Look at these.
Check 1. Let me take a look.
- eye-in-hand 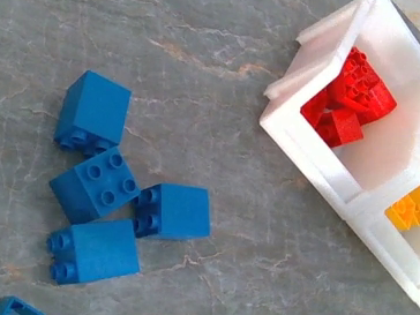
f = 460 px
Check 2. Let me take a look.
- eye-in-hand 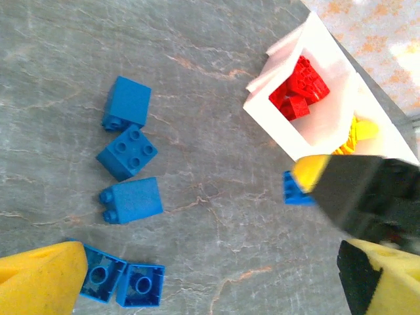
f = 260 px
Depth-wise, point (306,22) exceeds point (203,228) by 6.9 centimetres.
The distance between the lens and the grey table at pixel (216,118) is 32.2 centimetres.
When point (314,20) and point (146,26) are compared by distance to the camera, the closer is point (146,26).
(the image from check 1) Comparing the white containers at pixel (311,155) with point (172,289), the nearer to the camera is point (172,289).
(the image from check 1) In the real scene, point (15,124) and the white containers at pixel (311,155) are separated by 23.3 centimetres, point to point.
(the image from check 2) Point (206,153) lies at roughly 30.1 centimetres from the camera.
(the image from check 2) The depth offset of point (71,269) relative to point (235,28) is -29.3 centimetres.
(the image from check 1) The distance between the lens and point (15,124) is 26.3 centimetres.
